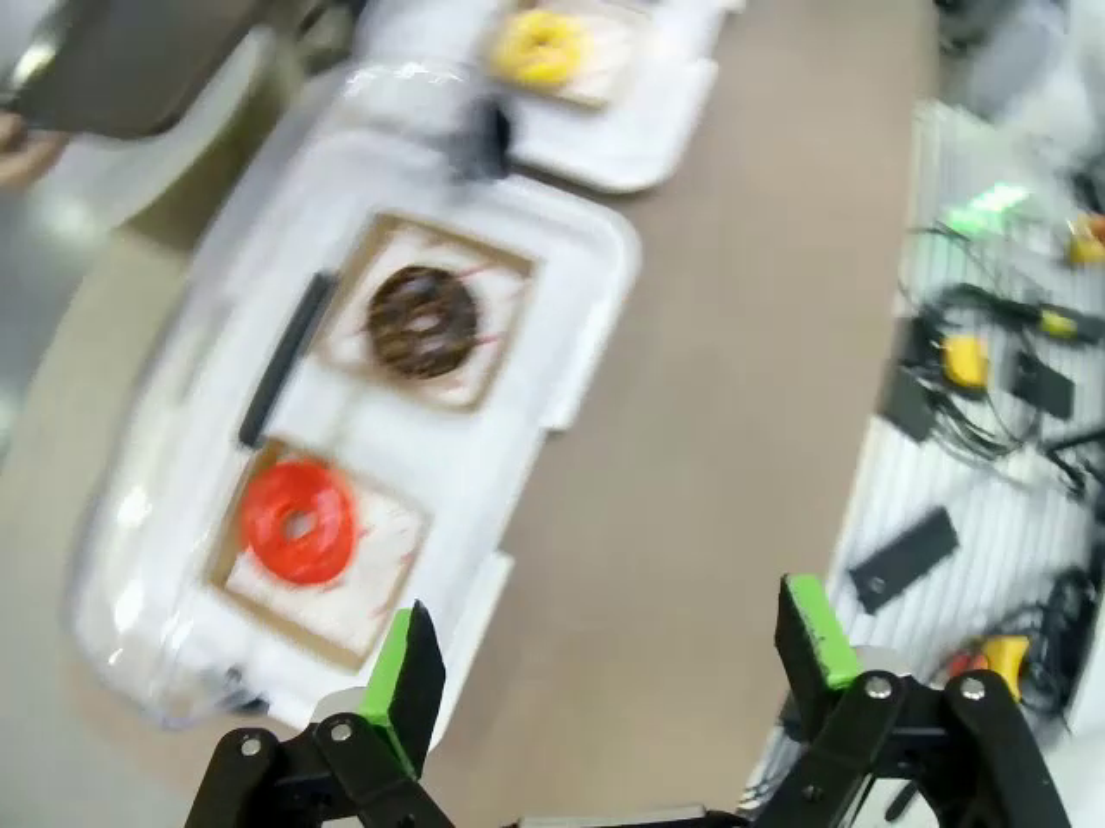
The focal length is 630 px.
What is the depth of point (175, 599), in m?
0.275
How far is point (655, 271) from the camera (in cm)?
51.0
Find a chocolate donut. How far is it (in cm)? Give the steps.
Location: (423, 321)
Endpoints: (366, 323), (477, 323)
Size in the image = 477 - 366 = 111 px
True size: about 8.4 cm
Depth = focal length * true size / size in the image = 630 * 8.4 / 111 = 47.7 cm
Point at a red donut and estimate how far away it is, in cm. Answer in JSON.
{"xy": [297, 520], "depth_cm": 42.9}
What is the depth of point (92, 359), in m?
0.488
